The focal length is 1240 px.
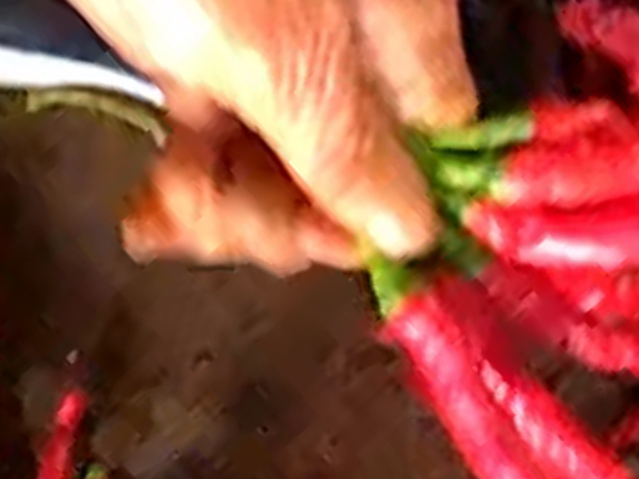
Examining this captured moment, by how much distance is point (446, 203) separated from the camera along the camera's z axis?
0.28m

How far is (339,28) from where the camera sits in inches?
9.60

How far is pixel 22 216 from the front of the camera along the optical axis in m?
0.44

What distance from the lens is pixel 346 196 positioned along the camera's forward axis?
0.872 feet

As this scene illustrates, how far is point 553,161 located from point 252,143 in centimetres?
7.3

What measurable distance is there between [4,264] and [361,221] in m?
0.20

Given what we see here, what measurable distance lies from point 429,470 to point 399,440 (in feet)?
0.05

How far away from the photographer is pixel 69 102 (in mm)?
451

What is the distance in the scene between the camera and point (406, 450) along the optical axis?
41.7 cm

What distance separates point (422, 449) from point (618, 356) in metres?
0.14

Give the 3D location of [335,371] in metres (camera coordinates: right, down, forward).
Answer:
(0.006, 0.046, 0.425)

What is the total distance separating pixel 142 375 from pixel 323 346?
0.06 metres

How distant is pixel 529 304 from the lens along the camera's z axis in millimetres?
294

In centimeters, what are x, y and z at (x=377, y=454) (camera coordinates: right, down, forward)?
(2.0, 7.3, 41.7)

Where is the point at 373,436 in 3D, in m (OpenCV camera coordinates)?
(0.019, 0.067, 0.419)

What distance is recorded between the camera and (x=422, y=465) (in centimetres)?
41.5

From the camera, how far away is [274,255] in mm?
280
